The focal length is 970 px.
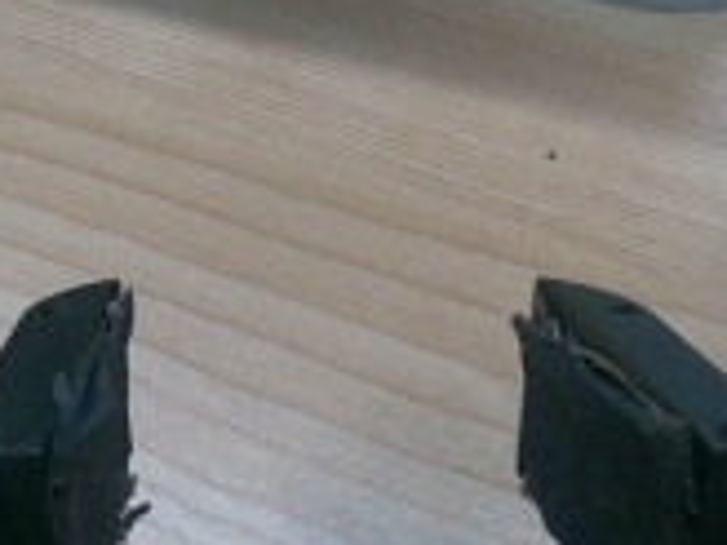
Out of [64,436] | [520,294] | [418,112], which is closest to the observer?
[64,436]

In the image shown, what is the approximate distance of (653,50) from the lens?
196mm

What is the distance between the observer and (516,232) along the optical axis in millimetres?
169

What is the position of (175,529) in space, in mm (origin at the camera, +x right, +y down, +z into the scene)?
(-28, 37, 137)

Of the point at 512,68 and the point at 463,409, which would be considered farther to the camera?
the point at 512,68

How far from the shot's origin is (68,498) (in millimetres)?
70

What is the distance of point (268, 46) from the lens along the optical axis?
0.202 metres

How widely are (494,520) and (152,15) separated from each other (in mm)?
134

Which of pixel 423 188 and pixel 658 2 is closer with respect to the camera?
pixel 423 188

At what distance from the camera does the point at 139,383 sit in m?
0.153

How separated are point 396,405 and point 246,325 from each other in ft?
0.095

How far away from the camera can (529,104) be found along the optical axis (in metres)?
0.188

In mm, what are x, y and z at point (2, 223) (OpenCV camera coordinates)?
(-68, -9, 175)

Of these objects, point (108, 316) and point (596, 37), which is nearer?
point (108, 316)

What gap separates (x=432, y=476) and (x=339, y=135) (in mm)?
72

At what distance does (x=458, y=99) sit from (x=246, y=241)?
2.04 inches

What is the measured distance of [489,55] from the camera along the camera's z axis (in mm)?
198

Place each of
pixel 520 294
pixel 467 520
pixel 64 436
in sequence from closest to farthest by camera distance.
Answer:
pixel 64 436, pixel 467 520, pixel 520 294

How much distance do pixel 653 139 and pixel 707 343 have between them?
0.145 ft

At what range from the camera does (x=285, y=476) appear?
142mm

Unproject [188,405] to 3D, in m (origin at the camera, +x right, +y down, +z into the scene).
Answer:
(-0.028, 0.021, 0.150)

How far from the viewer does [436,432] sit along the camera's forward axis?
14.6 cm

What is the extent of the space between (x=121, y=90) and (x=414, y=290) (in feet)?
0.257
